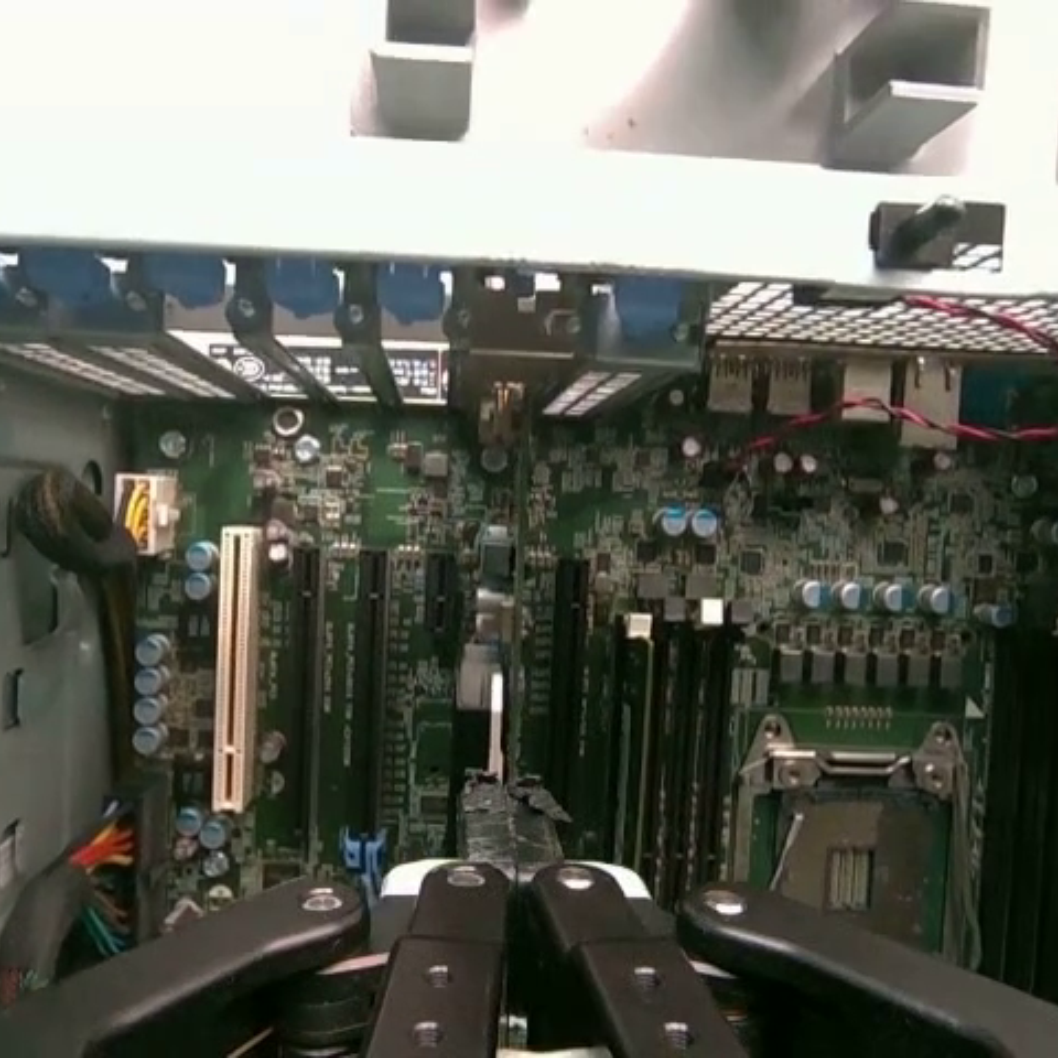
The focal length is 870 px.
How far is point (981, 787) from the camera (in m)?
0.28
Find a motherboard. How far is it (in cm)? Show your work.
Pixel: (693, 616)
Opposite edges: (138, 619), (994, 667)
Apparent span = sqrt((994 - 138)^2 + (667 - 619)^2) = 857 px
Physical span ≈ 27.4 cm
Depth = focal length * physical span / apparent span = 870 * 27.4 / 857 = 27.8 cm
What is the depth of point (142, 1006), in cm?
8.0
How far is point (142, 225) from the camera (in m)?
0.12
